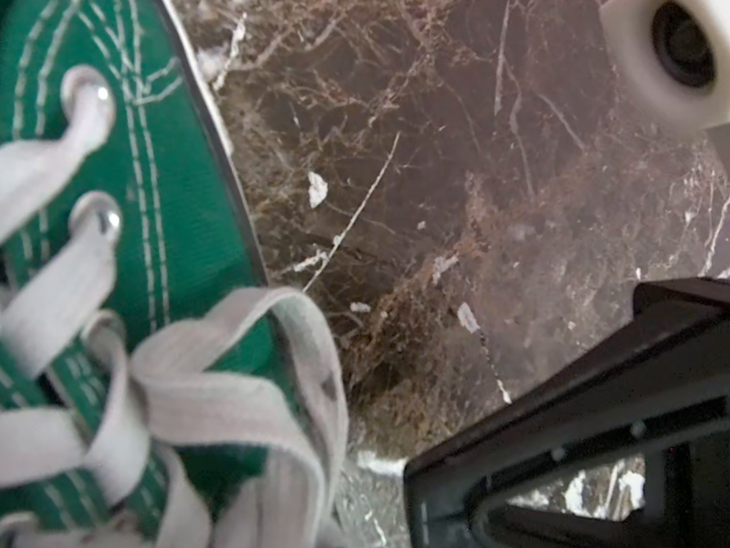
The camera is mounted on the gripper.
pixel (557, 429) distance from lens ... 11 cm.
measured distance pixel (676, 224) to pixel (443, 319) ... 18 cm.
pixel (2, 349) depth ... 7 cm.
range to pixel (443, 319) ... 18 cm.
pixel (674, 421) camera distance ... 10 cm.
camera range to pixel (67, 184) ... 8 cm.
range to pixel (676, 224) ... 29 cm.
